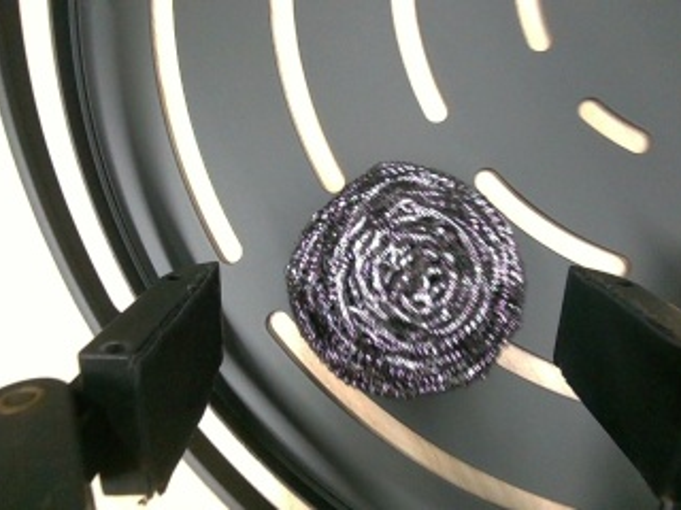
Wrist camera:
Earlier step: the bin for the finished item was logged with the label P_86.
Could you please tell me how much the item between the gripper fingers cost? I'm afraid the photo can't show what it cost.
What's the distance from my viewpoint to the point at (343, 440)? Approx. 0.149 meters
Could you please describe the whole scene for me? A round, coiled metallic scrubber rests on a dark matt surface with curved slots cut through it. Something pale and wood-coloured shows through some of the slots. Two black gripper fingers reach in from the left and right sides.
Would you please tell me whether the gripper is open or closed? It is open.
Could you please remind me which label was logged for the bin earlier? The bin was logged with the label P_86.
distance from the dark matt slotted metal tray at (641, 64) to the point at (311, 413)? Approx. 0.156 meters
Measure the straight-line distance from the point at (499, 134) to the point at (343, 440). Approx. 0.112 meters
